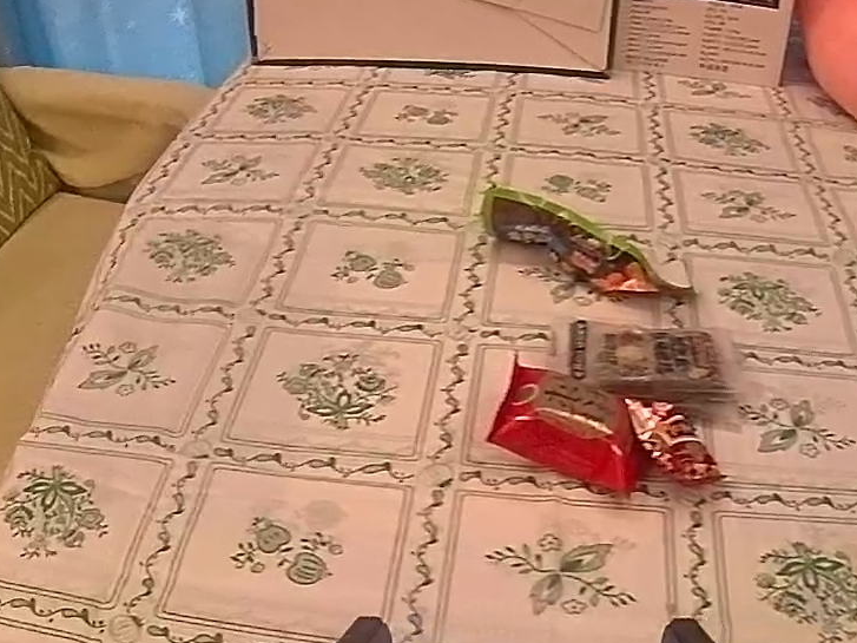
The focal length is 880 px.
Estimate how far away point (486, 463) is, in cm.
35.2
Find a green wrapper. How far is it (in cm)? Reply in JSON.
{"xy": [574, 244], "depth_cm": 42.4}
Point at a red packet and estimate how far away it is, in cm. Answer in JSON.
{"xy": [565, 421], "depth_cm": 33.0}
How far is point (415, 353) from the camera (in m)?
0.395
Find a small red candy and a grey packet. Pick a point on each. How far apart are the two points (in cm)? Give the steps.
Small red candy: pixel (673, 435), depth ~ 34.2 cm
Grey packet: pixel (653, 358), depth ~ 37.0 cm
Gap across the image ~ 3.3 cm
Depth gap = 37.0 - 34.2 = 2.8 cm
Straight-line distance = sqrt(gap across the image**2 + depth gap**2) = sqrt(3.3**2 + 2.8**2) = 4.3 cm
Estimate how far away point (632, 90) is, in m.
0.600
